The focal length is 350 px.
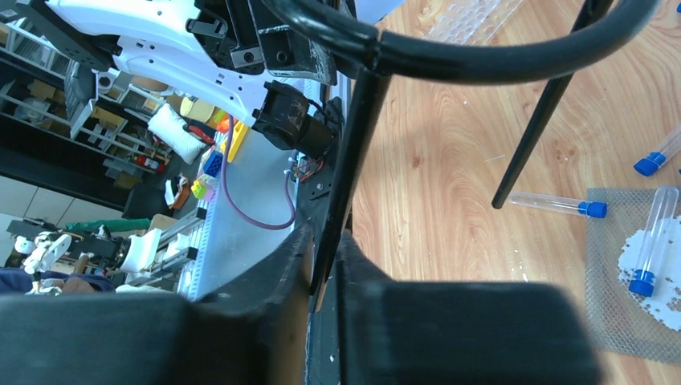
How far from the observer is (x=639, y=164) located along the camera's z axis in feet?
0.889

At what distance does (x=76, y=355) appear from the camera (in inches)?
1.18

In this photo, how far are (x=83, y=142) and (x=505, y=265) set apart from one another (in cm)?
510.9

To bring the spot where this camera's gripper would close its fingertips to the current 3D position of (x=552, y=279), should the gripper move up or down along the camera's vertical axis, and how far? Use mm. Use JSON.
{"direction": "down", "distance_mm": 58}

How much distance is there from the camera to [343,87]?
2.152ft

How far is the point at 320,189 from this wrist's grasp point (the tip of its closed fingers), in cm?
42.4

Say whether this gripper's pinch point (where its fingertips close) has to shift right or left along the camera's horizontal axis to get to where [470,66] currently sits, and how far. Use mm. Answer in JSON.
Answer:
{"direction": "right", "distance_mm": 29}

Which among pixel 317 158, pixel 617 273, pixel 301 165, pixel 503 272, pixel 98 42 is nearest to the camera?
pixel 617 273

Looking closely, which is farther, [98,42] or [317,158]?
[317,158]

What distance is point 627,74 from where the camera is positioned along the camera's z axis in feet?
1.018

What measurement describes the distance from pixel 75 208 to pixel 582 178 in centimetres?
490.4

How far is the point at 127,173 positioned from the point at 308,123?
474.1 cm

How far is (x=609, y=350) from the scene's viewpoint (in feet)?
0.819

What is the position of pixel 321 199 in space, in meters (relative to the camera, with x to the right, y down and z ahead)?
(-0.025, 0.014, 0.566)

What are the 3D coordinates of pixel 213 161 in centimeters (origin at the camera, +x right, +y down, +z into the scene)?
(-34.7, -8.1, 96.3)

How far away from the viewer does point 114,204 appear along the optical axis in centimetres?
419.6

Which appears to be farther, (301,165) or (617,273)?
(301,165)

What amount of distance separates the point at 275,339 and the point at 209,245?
2.719 feet

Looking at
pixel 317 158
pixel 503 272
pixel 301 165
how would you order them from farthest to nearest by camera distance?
1. pixel 301 165
2. pixel 317 158
3. pixel 503 272

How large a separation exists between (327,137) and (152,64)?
0.271 metres

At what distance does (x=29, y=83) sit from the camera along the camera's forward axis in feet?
12.047

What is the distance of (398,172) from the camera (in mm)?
471

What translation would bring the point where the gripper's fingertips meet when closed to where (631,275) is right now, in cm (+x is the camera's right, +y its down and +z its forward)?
(22.6, 4.6, 10.6)

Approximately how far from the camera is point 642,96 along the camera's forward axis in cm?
29.4

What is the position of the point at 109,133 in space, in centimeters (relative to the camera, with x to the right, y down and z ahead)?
(-283.3, -71.1, 425.4)

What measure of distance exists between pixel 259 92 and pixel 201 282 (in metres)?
0.502
